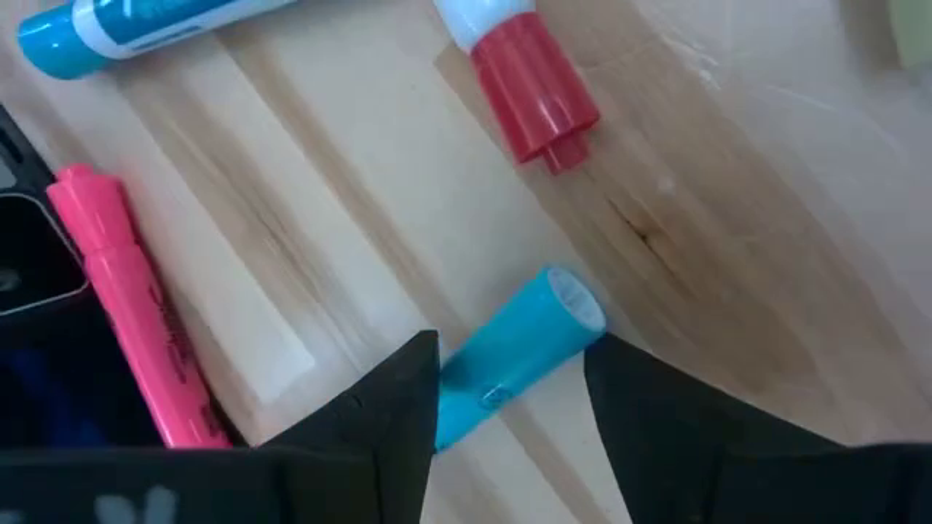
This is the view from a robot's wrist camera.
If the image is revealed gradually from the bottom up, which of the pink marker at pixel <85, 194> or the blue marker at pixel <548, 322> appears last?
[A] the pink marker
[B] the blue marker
[A]
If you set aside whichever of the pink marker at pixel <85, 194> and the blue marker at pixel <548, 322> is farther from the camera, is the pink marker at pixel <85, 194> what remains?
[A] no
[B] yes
[A]
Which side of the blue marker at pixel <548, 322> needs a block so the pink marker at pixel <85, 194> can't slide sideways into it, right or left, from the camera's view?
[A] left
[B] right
[A]
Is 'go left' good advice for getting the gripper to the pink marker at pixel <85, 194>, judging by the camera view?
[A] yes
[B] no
[A]
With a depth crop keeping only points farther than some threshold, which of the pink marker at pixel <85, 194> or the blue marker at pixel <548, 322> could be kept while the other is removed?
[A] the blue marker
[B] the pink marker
[B]
